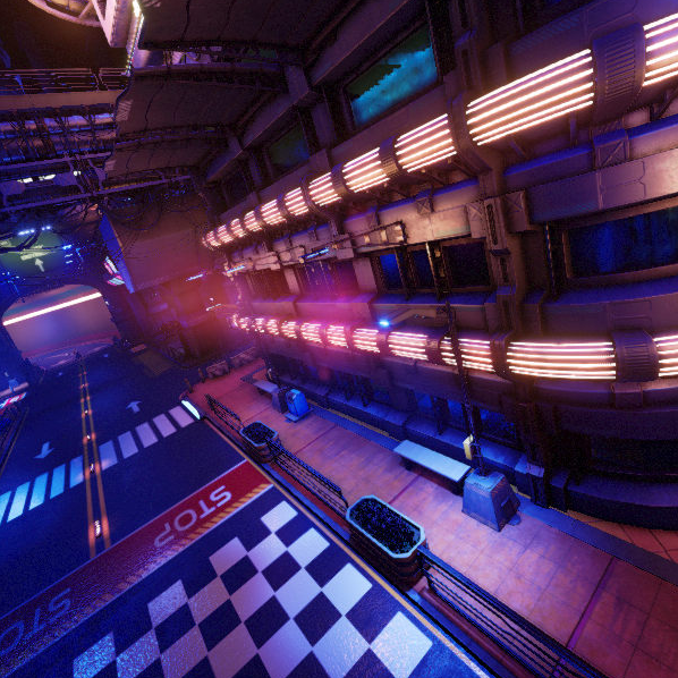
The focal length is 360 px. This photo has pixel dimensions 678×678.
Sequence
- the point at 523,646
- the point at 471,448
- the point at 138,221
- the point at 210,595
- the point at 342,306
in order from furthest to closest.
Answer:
the point at 138,221, the point at 342,306, the point at 210,595, the point at 471,448, the point at 523,646

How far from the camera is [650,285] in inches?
263

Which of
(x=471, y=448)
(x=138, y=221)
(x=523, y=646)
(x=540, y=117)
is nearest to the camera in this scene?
(x=540, y=117)

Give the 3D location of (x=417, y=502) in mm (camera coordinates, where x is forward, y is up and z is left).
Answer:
(10659, -4728, -2267)

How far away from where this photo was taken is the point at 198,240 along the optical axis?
101 feet

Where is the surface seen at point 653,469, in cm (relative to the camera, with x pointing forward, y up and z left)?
(832, -293, -705)

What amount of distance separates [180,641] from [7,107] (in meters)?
25.8

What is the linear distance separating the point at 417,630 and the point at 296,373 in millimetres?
13672

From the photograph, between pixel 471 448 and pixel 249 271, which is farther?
pixel 249 271

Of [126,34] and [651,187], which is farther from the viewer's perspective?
[126,34]

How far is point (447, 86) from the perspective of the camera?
6.97 m

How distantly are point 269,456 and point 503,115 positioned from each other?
43.7 ft

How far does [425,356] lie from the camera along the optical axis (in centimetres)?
957

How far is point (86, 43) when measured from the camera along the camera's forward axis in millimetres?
58877

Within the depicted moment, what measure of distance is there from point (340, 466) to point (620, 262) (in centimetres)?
1016

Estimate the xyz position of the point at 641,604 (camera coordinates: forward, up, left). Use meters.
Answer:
(6.96, -4.94, -5.62)

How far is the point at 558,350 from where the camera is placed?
7043 mm

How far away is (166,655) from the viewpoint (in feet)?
28.8

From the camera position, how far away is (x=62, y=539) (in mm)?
14164

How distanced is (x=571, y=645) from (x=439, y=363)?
5732mm

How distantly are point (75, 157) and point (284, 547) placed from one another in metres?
25.4

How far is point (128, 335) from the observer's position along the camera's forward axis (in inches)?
2174
